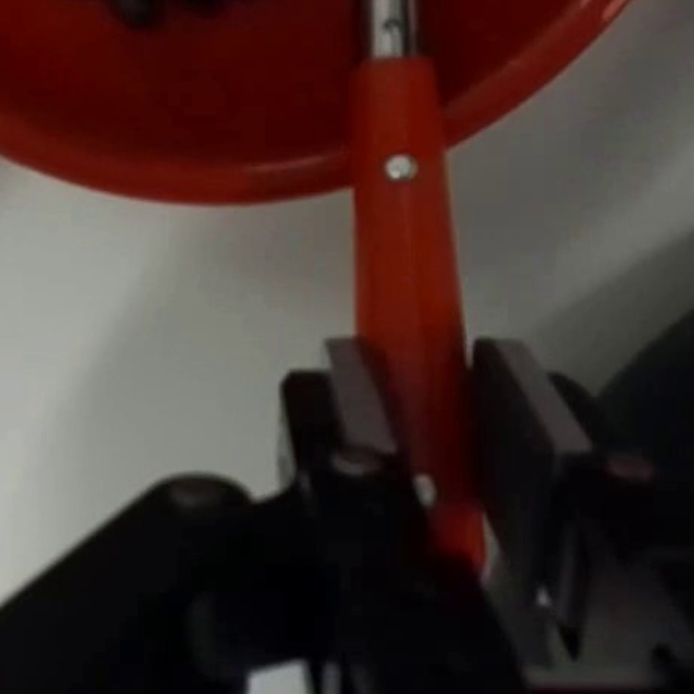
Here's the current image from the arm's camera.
State whether the red handle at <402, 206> lies to the right or left of the wide red-orange bowl at <187, 111> as seen in the image.
Options: left | right
right
Is the red handle more than 3 centimeters wide?
Options: Yes | No
No
